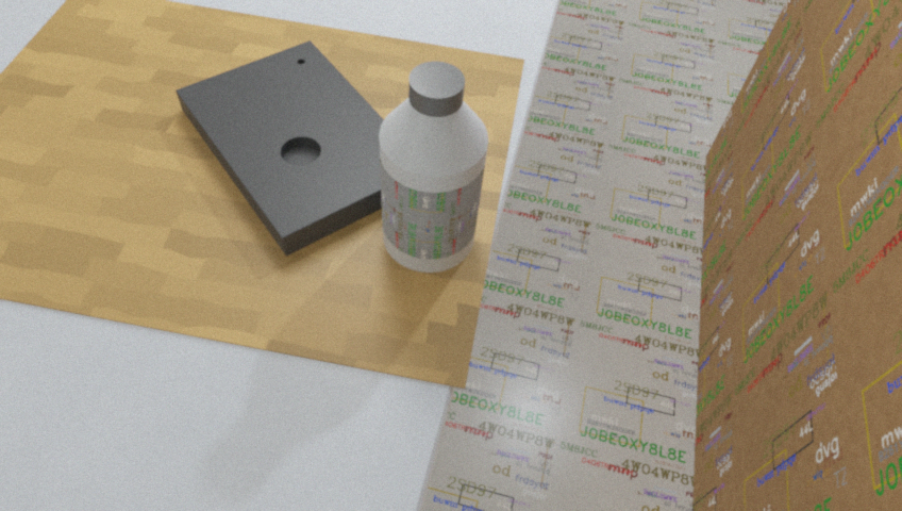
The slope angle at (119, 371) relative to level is 0°.
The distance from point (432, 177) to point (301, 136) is 15.6 centimetres.
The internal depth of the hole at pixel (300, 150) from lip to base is 0.9 centimetres.
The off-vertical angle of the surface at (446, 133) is 35°.
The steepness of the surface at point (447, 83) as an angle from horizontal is 0°.
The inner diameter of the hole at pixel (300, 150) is 2.9 centimetres.
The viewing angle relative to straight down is 36°.
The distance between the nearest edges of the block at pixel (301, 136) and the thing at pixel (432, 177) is 0.6 centimetres.
